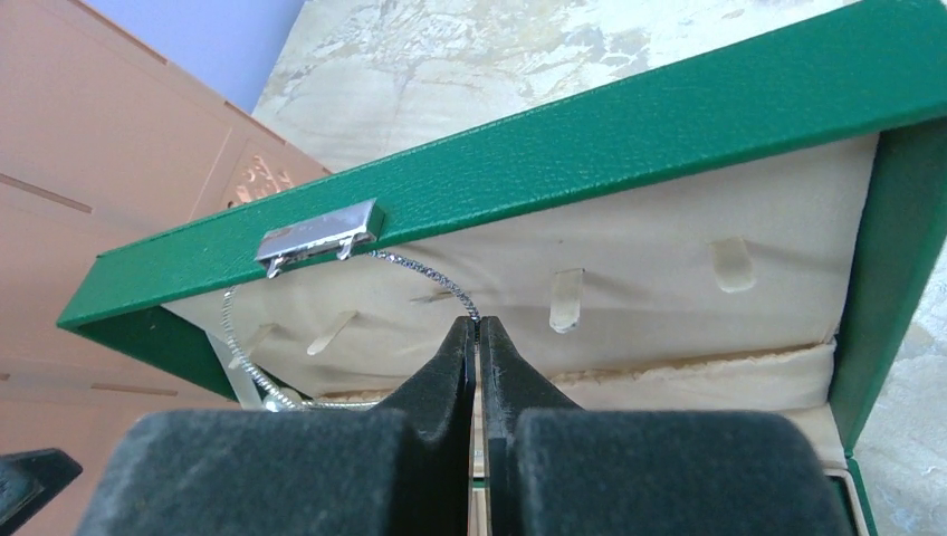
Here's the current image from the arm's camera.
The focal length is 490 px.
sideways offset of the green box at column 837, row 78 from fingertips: 2 inches to the right
